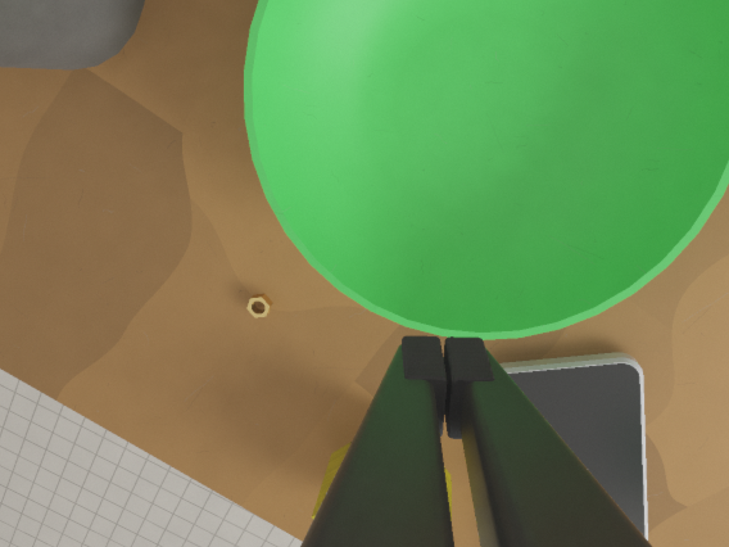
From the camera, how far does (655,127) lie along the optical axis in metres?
0.193

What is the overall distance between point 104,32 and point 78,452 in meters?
0.217

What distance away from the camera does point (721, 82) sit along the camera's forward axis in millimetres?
171

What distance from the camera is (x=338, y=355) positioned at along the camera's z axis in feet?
0.855

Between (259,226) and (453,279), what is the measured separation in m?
0.090

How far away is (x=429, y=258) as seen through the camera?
0.222 metres

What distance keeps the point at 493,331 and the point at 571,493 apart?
124mm

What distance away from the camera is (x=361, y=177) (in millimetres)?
221

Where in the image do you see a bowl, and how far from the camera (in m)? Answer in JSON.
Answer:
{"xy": [498, 108], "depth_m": 0.211}

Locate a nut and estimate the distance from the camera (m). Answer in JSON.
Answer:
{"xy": [258, 311], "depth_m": 0.257}

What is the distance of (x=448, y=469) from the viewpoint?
273mm

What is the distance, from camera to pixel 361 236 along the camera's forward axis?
0.218 meters

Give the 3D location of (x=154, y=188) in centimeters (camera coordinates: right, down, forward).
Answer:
(-9.3, -3.8, 24.7)

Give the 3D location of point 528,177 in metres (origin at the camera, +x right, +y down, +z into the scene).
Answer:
(0.066, -0.039, 0.217)

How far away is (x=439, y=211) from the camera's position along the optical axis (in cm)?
22.7
